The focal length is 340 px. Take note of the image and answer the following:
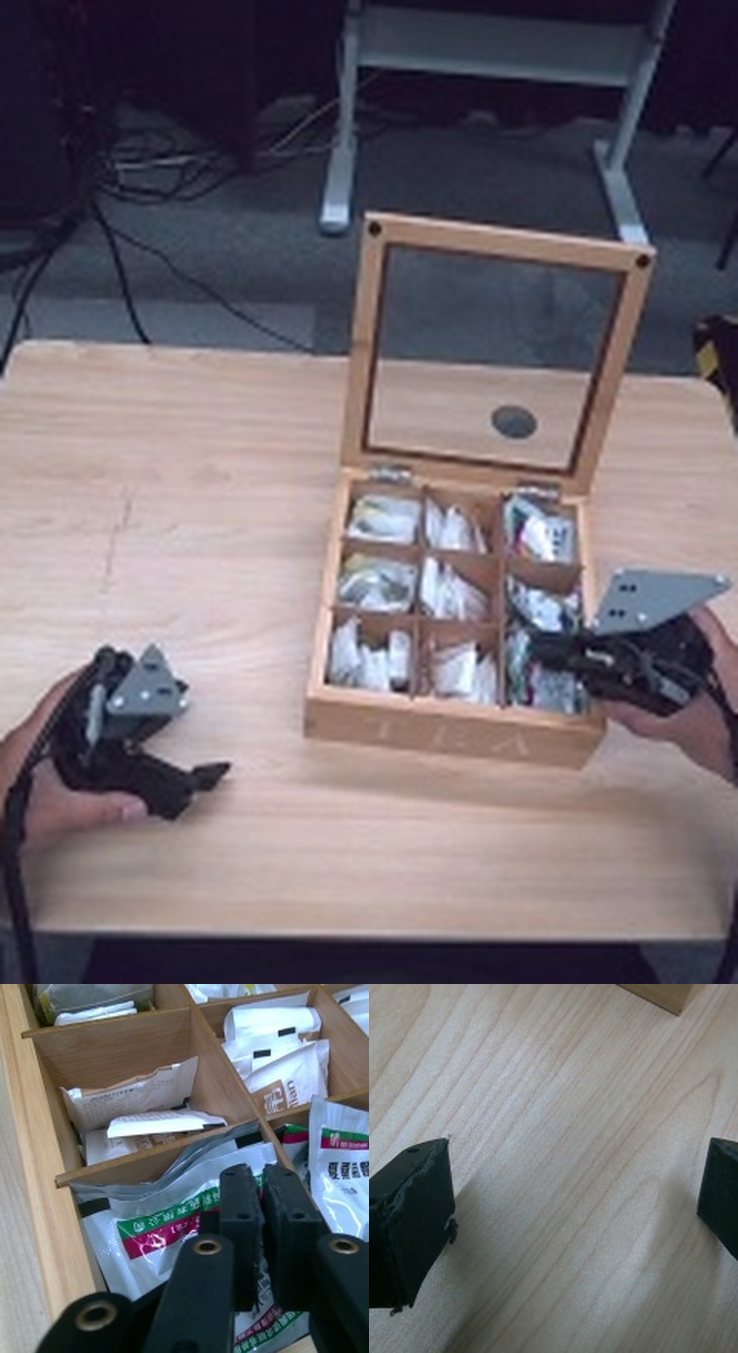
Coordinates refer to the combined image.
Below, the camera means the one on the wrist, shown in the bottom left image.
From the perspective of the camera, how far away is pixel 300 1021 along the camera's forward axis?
6.43 inches

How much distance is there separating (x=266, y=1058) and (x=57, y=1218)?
11.3 centimetres

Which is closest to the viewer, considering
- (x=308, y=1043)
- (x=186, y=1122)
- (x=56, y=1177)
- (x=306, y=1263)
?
(x=306, y=1263)

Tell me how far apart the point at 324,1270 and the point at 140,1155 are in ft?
0.224

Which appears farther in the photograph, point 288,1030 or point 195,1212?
point 288,1030

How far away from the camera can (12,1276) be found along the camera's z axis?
0.548 ft

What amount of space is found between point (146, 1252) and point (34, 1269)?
0.088 metres

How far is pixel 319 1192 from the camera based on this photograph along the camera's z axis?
4.38 inches

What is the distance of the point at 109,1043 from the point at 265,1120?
8.1 cm

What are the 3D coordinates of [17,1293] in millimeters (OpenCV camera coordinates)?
(-75, 57, 163)

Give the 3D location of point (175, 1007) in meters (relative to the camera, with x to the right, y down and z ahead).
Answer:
(-0.003, -0.072, 0.151)

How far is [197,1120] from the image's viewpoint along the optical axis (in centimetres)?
14.6

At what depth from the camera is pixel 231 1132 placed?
0.113 m

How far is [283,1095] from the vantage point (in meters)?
0.154

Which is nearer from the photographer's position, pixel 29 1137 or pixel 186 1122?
pixel 29 1137

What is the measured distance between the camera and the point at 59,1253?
97 mm

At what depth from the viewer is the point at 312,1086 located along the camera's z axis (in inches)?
6.40

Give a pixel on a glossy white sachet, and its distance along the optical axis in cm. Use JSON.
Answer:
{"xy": [157, 1232], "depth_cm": 10.8}
